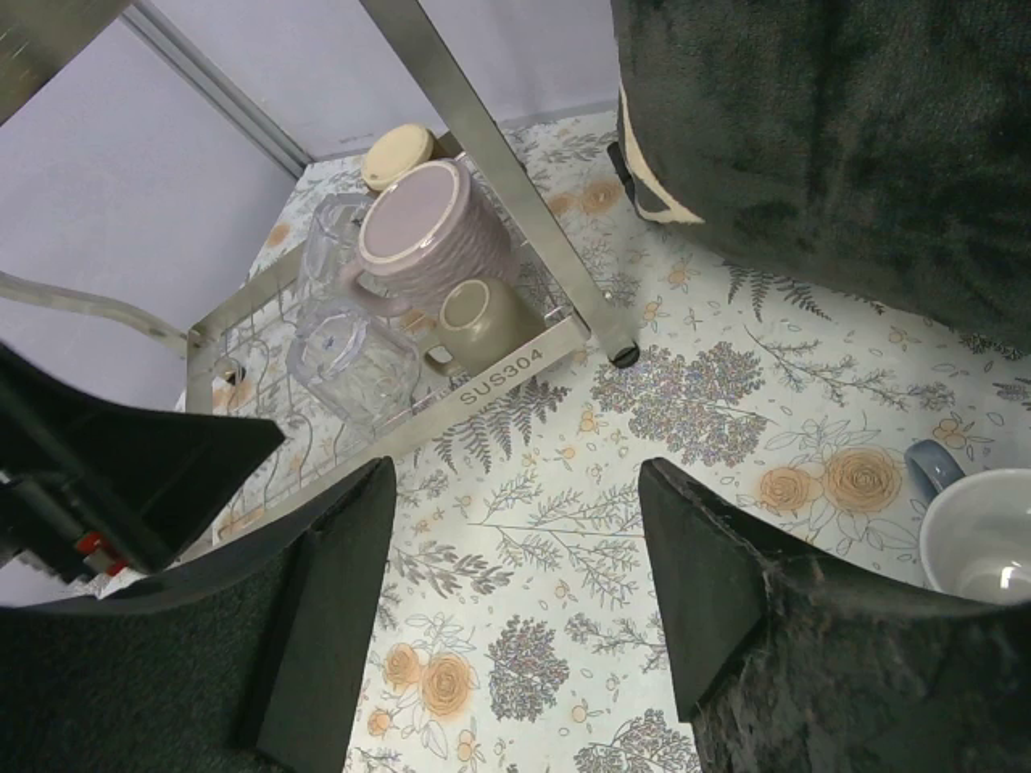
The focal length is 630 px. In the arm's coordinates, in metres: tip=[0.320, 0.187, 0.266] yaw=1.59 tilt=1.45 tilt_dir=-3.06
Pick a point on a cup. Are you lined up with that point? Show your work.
Cup: at (485, 322)
Going straight down, the gripper lands at: (752, 648)
Offset right in the image ~ -0.110 m
Offset up in the image ~ 0.190 m
Image right, in the arm's axes = (cos(yaw), sin(yaw)) = (cos(1.59), sin(1.59)) = (-0.019, 1.000)
Image up, in the arm's axes = (-sin(yaw), cos(yaw)) = (-1.000, -0.019)
Move = offset right * image right + offset up * image up = -0.110 * (-0.019, 1.000) + 0.190 * (-1.000, -0.019) = (-0.188, -0.114) m
Goal = tip + move = (0.320, 0.187) + (-0.188, -0.114) = (0.132, 0.073) m
Length of the move = sqrt((-0.188)**2 + (-0.114)**2) = 0.220 m
Lined up (within 0.02 m)? 0.220 >= 0.02, so no
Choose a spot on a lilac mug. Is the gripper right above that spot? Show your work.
Lilac mug: at (435, 234)
Going straight down, the gripper lands at: (752, 648)
Offset right in the image ~ -0.127 m
Offset up in the image ~ 0.245 m
Image right, in the arm's axes = (cos(yaw), sin(yaw)) = (cos(1.59), sin(1.59)) = (-0.019, 1.000)
Image up, in the arm's axes = (-sin(yaw), cos(yaw)) = (-1.000, -0.019)
Move = offset right * image right + offset up * image up = -0.127 * (-0.019, 1.000) + 0.245 * (-1.000, -0.019) = (-0.243, -0.132) m
Goal = tip + move = (0.320, 0.187) + (-0.243, -0.132) = (0.077, 0.055) m
Length of the move = sqrt((-0.243)**2 + (-0.132)**2) = 0.277 m
Lined up (within 0.02 m)? 0.277 >= 0.02, so no
